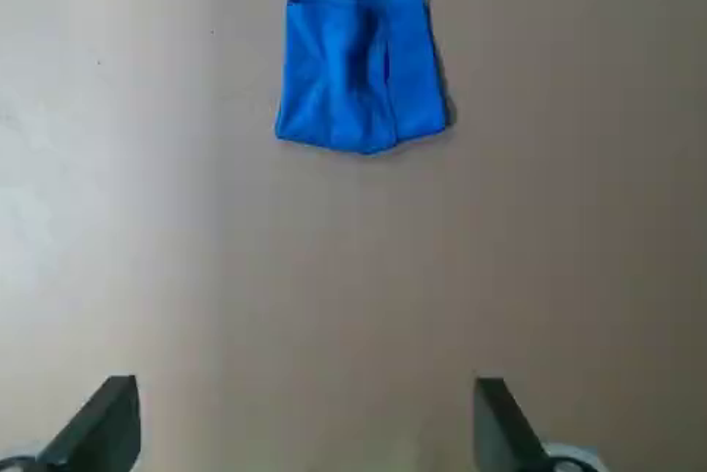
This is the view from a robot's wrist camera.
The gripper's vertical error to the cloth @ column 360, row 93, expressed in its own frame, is 9.5 centimetres up.
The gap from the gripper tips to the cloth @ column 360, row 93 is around 40.2 centimetres.
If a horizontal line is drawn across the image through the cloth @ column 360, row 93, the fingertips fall below it.
